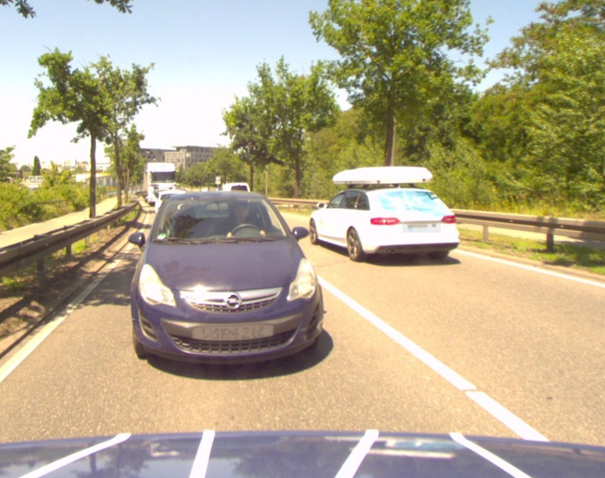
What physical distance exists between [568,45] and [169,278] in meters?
20.8

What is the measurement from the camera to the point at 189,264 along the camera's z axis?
4.27 meters

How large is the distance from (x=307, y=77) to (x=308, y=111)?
260cm

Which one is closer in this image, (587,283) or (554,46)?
(587,283)

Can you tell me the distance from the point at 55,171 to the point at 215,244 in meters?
41.1

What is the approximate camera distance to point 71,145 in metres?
15.4

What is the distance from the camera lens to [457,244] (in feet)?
25.8

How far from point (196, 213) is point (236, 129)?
3687 cm

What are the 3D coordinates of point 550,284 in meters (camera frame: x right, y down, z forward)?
(3.62, 0.64, 8.43)

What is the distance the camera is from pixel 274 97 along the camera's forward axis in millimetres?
27278

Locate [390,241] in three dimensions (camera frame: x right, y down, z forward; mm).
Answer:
(1246, 4, 8045)

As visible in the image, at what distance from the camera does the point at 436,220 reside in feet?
25.9

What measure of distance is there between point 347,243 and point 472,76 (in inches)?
338

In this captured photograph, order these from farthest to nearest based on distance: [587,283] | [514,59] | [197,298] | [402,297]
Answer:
[514,59]
[587,283]
[402,297]
[197,298]

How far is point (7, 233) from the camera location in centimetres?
1480

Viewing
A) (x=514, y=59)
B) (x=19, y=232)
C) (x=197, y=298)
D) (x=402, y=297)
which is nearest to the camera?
(x=197, y=298)

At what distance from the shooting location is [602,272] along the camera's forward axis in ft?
29.5

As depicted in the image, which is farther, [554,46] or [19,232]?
[554,46]

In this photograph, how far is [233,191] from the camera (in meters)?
30.2

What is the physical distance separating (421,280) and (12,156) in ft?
65.5

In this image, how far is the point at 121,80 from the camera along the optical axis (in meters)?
26.4

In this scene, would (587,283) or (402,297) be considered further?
(587,283)

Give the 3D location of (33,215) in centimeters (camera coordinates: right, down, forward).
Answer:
(-1134, -89, 1837)
